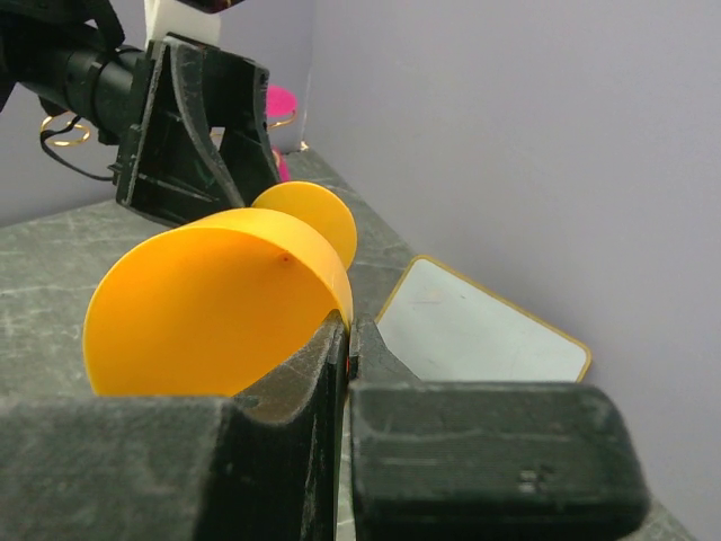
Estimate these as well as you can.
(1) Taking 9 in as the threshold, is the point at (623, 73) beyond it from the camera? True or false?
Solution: True.
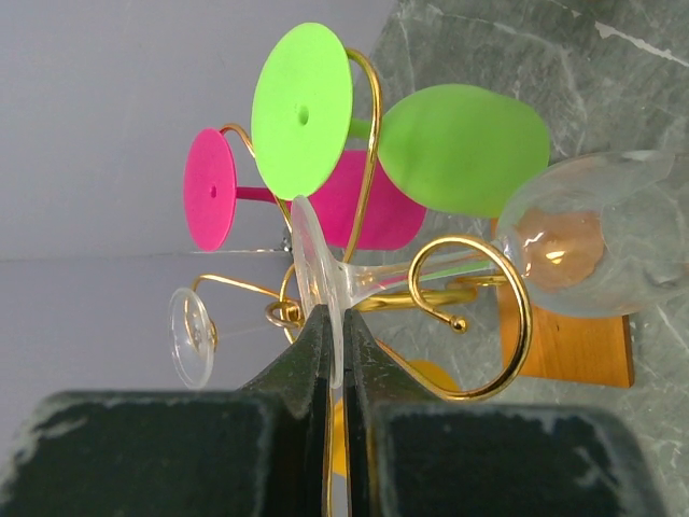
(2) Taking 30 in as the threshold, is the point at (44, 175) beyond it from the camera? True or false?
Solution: False.
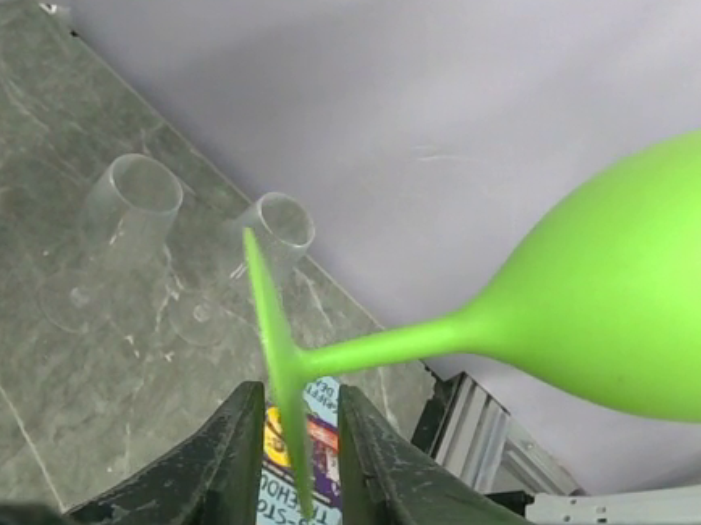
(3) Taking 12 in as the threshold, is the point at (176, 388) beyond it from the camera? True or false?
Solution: True.
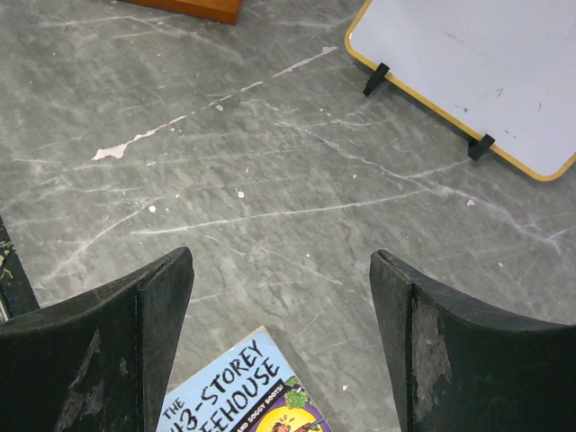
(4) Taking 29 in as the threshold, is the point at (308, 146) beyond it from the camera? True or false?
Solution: False.
